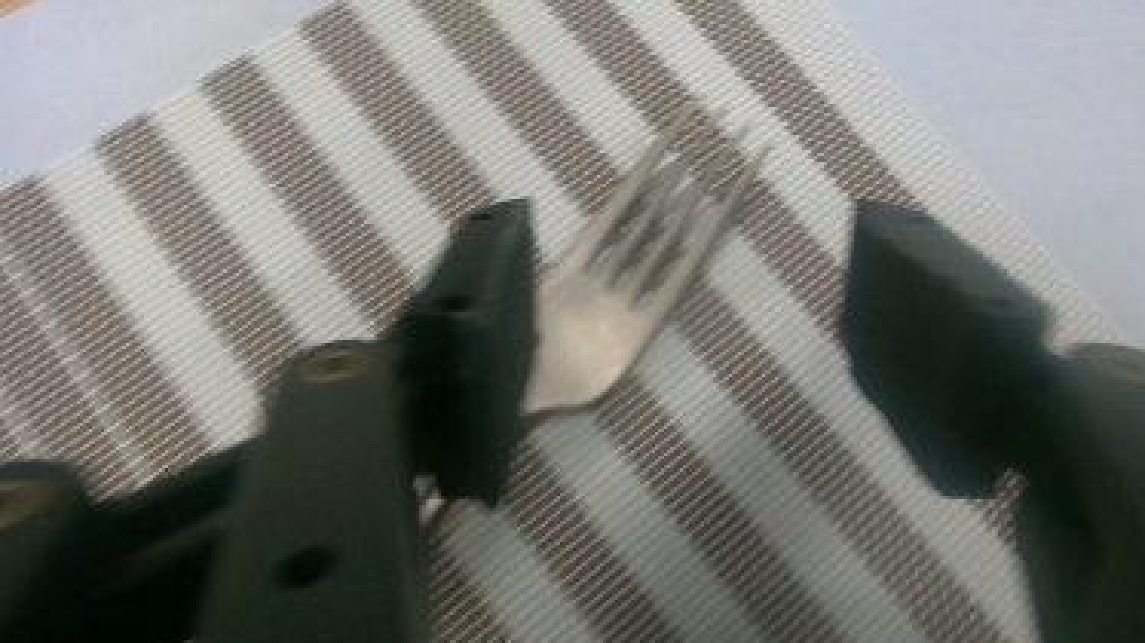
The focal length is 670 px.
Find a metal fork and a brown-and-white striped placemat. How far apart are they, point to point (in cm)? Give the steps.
Metal fork: pixel (629, 267), depth ≈ 13.0 cm
Brown-and-white striped placemat: pixel (724, 543), depth ≈ 12.0 cm
Difference in the image plane ≈ 5.3 cm
Depth difference = 13.0 − 12.0 = 1.0 cm
Total distance = √(difference in the image plane² + depth difference²) = √(5.3² + 1.0²) = 5.4 cm
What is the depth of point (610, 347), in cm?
12.6
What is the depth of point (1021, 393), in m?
0.076
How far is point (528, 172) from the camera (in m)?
0.133
